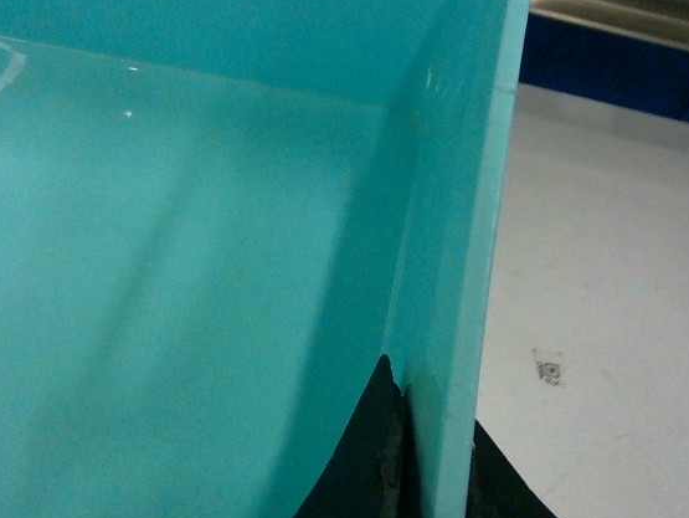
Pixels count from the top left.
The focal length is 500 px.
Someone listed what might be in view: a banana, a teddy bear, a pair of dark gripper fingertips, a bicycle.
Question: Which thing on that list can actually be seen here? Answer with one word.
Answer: fingertips

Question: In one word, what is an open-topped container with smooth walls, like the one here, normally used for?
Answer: storage

Question: For this image, is the camera closer to the point located at (648, 5) or not, when compared with pixel (139, 190)? Answer yes or no.
Answer: no

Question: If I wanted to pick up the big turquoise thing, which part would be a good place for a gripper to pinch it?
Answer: its thin upright wall

